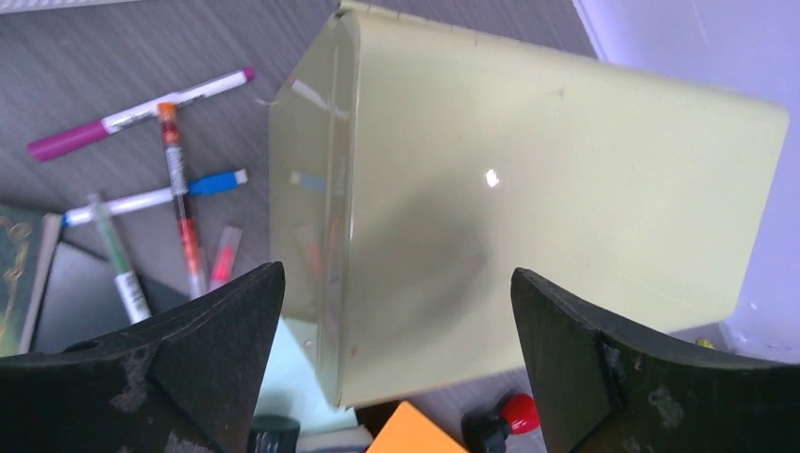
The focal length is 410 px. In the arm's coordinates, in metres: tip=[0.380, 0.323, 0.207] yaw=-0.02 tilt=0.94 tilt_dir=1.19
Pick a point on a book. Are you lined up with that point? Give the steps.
Book: at (28, 226)
Where the gripper would land if lowered straight down: (392, 273)
Offset right in the picture ≈ -0.151 m
Offset up in the picture ≈ 0.015 m
Picture right, in the arm's axes = (cos(yaw), sin(yaw)) = (cos(-0.02), sin(-0.02)) = (1.000, -0.020)
Picture up, in the arm's axes = (-sin(yaw), cos(yaw)) = (0.020, 1.000)
Move = offset right × picture right + offset up × picture up = -0.151 × (1.000, -0.020) + 0.015 × (0.020, 1.000) = (-0.151, 0.018) m
New position = tip + move = (0.380, 0.323) + (-0.151, 0.018) = (0.229, 0.341) m
Distance to move = √((-0.151)² + 0.018²) = 0.152 m
Lined up (within 0.02 m)? 0.152 ≥ 0.02, so no
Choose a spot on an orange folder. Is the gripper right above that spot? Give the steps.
Orange folder: at (409, 433)
Where the gripper would land if lowered straight down: (392, 273)
Offset right in the picture ≈ 0.093 m
Offset up in the picture ≈ -0.161 m
Picture right, in the arm's axes = (cos(yaw), sin(yaw)) = (cos(-0.02), sin(-0.02)) = (1.000, -0.020)
Picture up, in the arm's axes = (-sin(yaw), cos(yaw)) = (0.020, 1.000)
Move = offset right × picture right + offset up × picture up = 0.093 × (1.000, -0.020) + (-0.161) × (0.020, 1.000) = (0.090, -0.163) m
New position = tip + move = (0.380, 0.323) + (0.090, -0.163) = (0.470, 0.160) m
Distance to move = √(0.090² + (-0.163)²) = 0.186 m
Lined up (within 0.02 m)? 0.186 ≥ 0.02, so no
